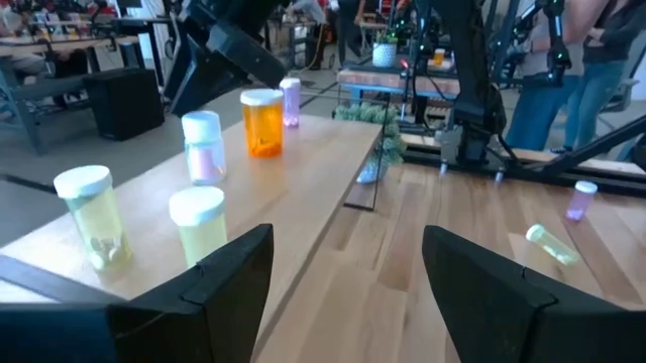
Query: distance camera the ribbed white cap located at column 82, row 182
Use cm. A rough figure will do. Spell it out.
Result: eighteen centimetres
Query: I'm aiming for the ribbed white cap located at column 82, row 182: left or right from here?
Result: left
